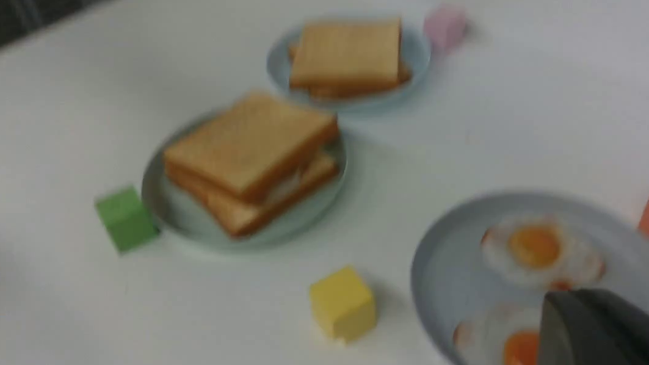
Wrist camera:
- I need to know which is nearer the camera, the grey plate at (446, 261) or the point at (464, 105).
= grey plate at (446, 261)
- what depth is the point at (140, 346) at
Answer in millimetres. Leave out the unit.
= 407
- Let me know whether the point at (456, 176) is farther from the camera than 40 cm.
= yes
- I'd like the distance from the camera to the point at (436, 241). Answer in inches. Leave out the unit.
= 17.0
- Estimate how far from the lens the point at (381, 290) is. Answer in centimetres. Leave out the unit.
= 41.8
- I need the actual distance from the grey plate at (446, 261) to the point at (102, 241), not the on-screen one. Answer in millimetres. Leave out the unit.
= 294
